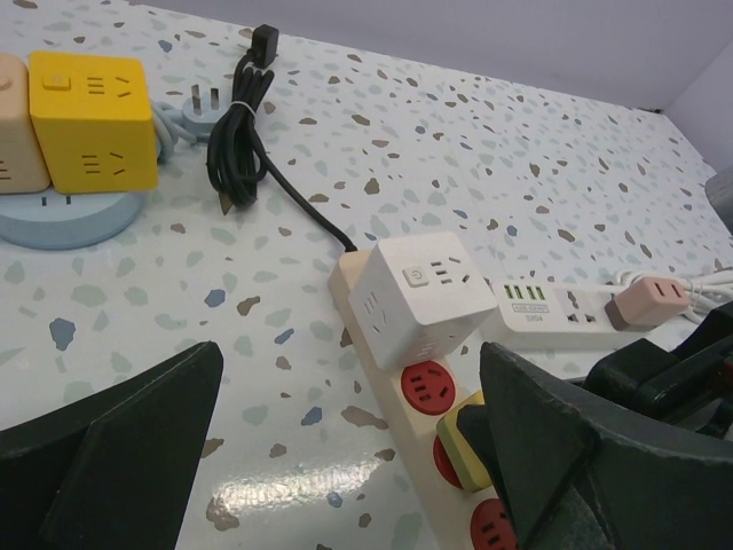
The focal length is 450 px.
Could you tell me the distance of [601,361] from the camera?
123 mm

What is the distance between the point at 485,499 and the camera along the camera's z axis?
0.818ft

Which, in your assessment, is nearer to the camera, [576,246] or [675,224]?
[576,246]

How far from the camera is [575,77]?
71.7cm

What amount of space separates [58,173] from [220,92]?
0.210 metres

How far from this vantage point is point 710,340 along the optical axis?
13.6cm

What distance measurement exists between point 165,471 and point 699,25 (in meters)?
0.908

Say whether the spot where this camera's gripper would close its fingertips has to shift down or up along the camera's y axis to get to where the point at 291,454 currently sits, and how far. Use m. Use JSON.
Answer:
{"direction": "down", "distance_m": 0.078}

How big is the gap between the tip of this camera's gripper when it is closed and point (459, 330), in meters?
0.128

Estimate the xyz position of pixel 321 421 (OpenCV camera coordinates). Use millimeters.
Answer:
(-33, 88, 277)

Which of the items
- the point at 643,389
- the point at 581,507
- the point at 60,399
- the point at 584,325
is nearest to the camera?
the point at 581,507

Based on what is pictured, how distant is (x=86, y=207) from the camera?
0.915ft

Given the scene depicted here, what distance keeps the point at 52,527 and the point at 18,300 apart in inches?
9.86

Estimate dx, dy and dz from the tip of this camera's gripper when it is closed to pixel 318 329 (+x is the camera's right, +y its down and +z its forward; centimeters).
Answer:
(-3.0, 1.1, 16.6)

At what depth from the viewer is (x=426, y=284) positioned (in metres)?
0.247

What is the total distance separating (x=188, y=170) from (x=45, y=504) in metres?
0.333

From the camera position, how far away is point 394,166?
449mm

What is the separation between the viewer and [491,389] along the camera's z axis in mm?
133

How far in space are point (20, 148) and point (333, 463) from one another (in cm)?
25.1

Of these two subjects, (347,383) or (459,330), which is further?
(347,383)

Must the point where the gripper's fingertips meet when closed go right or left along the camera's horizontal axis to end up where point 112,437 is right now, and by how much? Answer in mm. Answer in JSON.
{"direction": "left", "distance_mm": 42}

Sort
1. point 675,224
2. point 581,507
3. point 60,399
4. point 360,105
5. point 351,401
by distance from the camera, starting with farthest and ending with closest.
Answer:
point 675,224, point 360,105, point 351,401, point 60,399, point 581,507

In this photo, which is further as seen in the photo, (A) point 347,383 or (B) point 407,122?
(B) point 407,122

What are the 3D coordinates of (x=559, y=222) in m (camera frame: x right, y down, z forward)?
(0.202, -0.061, 0.485)

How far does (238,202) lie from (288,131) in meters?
0.129

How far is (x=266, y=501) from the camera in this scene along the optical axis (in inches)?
9.50

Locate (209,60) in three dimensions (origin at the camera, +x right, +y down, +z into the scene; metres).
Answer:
(-0.170, -0.225, 0.456)
